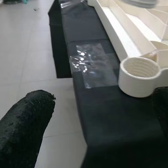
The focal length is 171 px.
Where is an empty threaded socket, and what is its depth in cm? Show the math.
Location: (139, 68)
Opposite edges: (137, 96), (141, 57)
Apparent size = sqrt((141 - 137)**2 + (96 - 57)**2) = 39 px
Real size ~ 5.9 cm
Distance from the camera = focal length * real size / apparent size = 171 * 5.9 / 39 = 25.9 cm
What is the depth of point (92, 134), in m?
0.198
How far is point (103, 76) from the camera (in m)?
0.294
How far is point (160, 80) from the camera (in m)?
0.240
